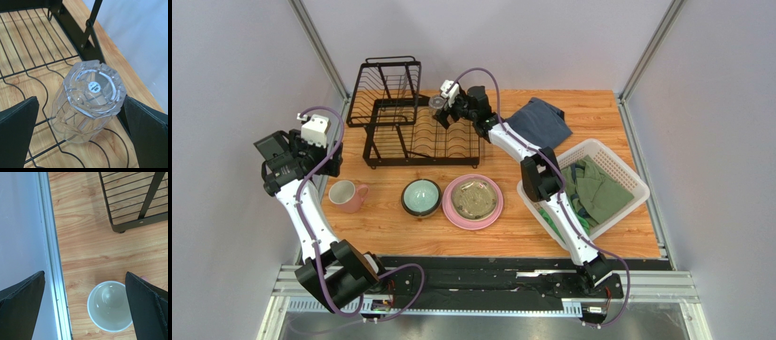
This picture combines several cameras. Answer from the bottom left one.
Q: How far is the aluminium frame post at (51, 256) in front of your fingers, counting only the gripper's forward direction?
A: 20 cm
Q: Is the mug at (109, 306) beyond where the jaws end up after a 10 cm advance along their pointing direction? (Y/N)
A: N
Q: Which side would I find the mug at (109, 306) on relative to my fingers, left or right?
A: right
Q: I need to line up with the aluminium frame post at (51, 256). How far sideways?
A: 10 cm left
